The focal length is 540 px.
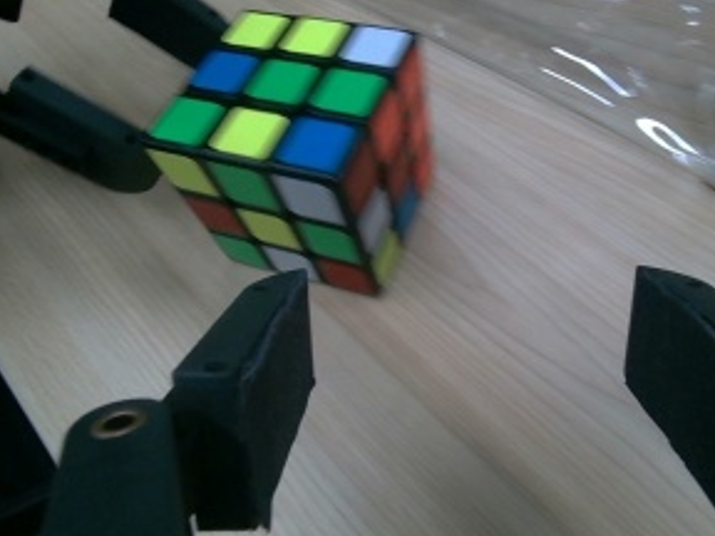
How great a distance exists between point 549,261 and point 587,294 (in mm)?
15

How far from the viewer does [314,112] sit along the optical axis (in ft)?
0.450

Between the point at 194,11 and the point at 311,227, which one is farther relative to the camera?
the point at 194,11

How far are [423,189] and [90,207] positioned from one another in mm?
125

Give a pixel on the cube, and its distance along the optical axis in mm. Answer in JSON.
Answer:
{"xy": [296, 142], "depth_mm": 133}

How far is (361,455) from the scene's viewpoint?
145mm

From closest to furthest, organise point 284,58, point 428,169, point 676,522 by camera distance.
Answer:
1. point 676,522
2. point 284,58
3. point 428,169

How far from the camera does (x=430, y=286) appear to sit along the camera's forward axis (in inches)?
6.57

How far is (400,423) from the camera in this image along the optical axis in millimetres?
147

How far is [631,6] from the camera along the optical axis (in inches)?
8.53

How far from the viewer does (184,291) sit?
0.606 ft

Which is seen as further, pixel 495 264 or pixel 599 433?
pixel 495 264

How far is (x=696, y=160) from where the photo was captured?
171 mm

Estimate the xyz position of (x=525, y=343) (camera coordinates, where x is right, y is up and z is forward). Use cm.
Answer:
(4.8, -2.2, 15.1)

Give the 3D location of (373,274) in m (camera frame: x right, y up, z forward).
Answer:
(0.005, -0.002, 0.159)

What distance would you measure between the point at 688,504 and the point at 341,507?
86mm

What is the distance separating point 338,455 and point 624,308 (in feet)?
0.299

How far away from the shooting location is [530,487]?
5.18 inches
